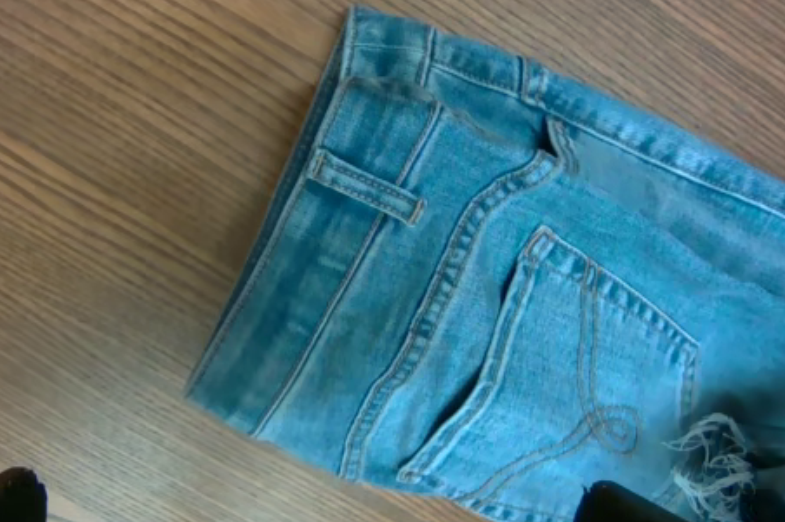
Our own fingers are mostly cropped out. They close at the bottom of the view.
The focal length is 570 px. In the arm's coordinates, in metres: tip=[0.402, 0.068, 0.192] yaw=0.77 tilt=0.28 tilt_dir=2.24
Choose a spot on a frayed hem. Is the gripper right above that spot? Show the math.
Frayed hem: pixel (702, 455)
Going straight down, the gripper lands at: (302, 321)
Offset right in the image ≈ 0.201 m
Offset up in the image ≈ -0.074 m
Image right, in the arm's axes = (cos(yaw), sin(yaw)) = (cos(0.77), sin(0.77)) = (0.718, 0.696)
Image up, in the arm's axes = (-sin(yaw), cos(yaw)) = (-0.696, 0.718)
Move = offset right × image right + offset up × image up = 0.201 × (0.718, 0.696) + (-0.074) × (-0.696, 0.718) = (0.196, 0.087) m
Goal = tip + move = (0.402, 0.068) + (0.196, 0.087) = (0.598, 0.155) m
Length of the move = √(0.196² + 0.087²) = 0.214 m
Lined up (within 0.02 m)? 0.214 ≥ 0.02, so no
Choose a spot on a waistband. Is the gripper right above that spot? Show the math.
Waistband: pixel (278, 293)
Going straight down, the gripper lands at: (302, 321)
Offset right in the image ≈ -0.010 m
Offset up in the image ≈ 0.011 m
Image right, in the arm's axes = (cos(yaw), sin(yaw)) = (cos(0.77), sin(0.77)) = (0.718, 0.696)
Image up, in the arm's axes = (-sin(yaw), cos(yaw)) = (-0.696, 0.718)
Move = offset right × image right + offset up × image up = -0.010 × (0.718, 0.696) + 0.011 × (-0.696, 0.718) = (-0.015, 0.001) m
Goal = tip + move = (0.402, 0.068) + (-0.015, 0.001) = (0.387, 0.069) m
Length of the move = √((-0.015)² + 0.001²) = 0.015 m
Lined up (within 0.02 m)? 0.015 < 0.02, so yes
